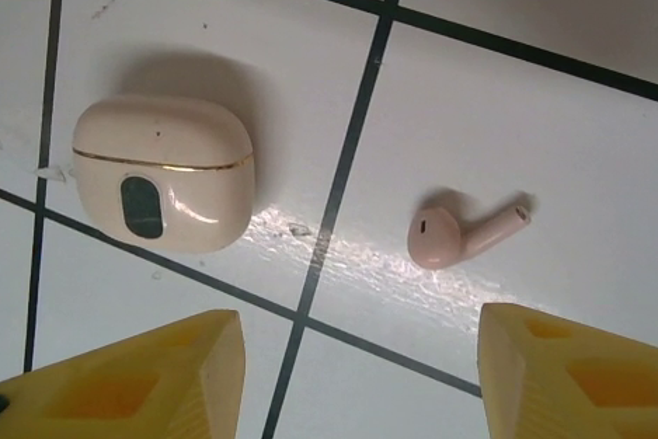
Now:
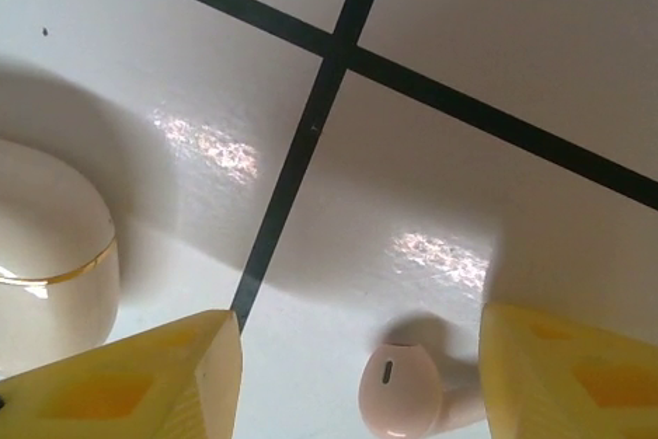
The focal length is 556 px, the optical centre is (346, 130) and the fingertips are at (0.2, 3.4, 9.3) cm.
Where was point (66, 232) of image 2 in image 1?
[229, 139]
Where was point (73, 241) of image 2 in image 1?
[233, 146]
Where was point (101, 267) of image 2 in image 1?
[248, 165]
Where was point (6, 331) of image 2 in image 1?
[193, 207]
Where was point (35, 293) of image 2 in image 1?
[214, 177]
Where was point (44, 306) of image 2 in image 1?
[218, 187]
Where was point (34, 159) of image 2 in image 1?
[203, 101]
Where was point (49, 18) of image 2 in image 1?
[207, 17]
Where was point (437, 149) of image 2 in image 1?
[453, 66]
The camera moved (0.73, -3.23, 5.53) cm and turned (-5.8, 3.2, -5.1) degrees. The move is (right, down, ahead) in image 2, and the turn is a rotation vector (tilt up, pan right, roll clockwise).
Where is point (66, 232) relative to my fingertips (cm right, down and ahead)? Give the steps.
Match in image 1: (229, 139)
Lens distortion: small
Without the rotation = (229, 139) rotated by (5.8, -3.2, 5.1) degrees = (198, 70)
Parallax in y = 70 − 232 = -162 px
Pixels from centre = 70 − 130 = -60 px
Depth = (focal length × move down − pixels from centre × move ahead) / parallax = (556 × (-3.23) − (-60) × 5.53) / (-162) = (-1795.88 − (-331.8)) / (-162) = -1464.08 / (-162) = 9.0 cm
Right of the camera = (x − centre x) × depth / focal length = (66 − 346) × 9.0 / 556 = -4.5 cm
Down from the camera = (y − centre y) × depth / focal length = (232 − 130) × 9.0 / 556 = 1.7 cm
Offset = (right, down, depth) − fingertips = (-4.5, 1.7, 9.0) − (0.2, 3.4, 9.3) = (-4.7, -1.7, -0.3) cm
Between the fingers? no
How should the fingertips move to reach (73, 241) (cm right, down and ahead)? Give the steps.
Match in image 1: (233, 146)
Lens distortion: small
Without the rotation = (233, 146) rotated by (5.8, -3.2, 5.1) degrees = (201, 78)
Parallax in y = 78 − 241 = -163 px
Pixels from centre = 78 − 130 = -52 px
Depth = (focal length × move down − pixels from centre × move ahead) / parallax = (556 × (-3.23) − (-52) × 5.53) / (-163) = (-1795.88 − (-287.56)) / (-163) = -1508.32 / (-163) = 9.3 cm
Right of the camera = (x − centre x) × depth / focal length = (73 − 346) × 9.3 / 556 = -4.6 cm
Down from the camera = (y − centre y) × depth / focal length = (241 − 130) × 9.3 / 556 = 1.9 cm
Offset = (right, down, depth) − fingertips = (-4.6, 1.9, 9.3) − (0.2, 3.4, 9.3) = (-4.8, -1.5, 0.0) cm
Between the fingers? maybe
